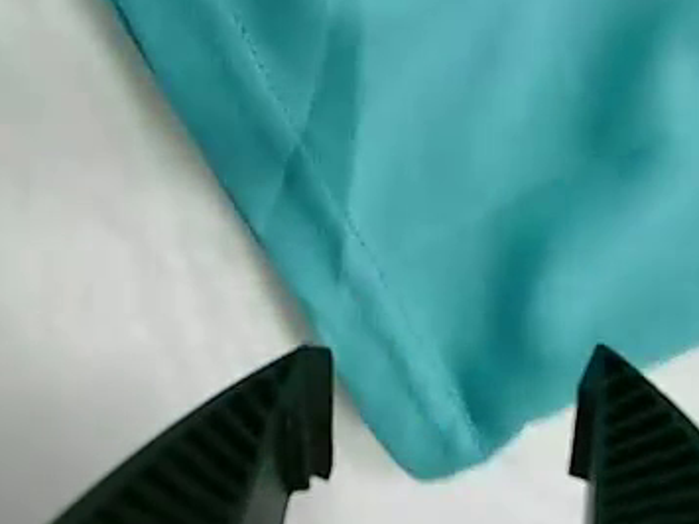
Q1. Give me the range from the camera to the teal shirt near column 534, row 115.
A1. around 18.1 cm

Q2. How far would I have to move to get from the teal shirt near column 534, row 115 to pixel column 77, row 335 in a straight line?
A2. around 11.3 cm

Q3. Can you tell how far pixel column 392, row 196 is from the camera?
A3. around 18.9 cm

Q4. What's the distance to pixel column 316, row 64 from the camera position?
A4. around 17.5 cm

